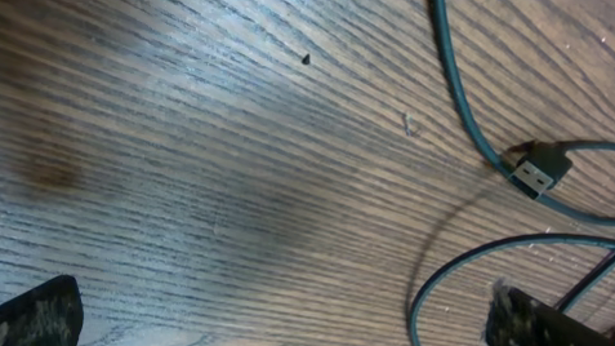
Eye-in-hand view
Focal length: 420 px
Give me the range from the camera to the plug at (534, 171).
About 164 mm
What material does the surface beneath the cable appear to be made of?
Wood, or a wood-look material
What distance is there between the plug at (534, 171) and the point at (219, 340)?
About 134 mm
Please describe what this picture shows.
The picture shows a dark cable with a USB connector lying on the right side of a brown wood-grain surface, with dark gripper tips visible at the lower corners.
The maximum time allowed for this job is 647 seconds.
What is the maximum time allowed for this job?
647 seconds
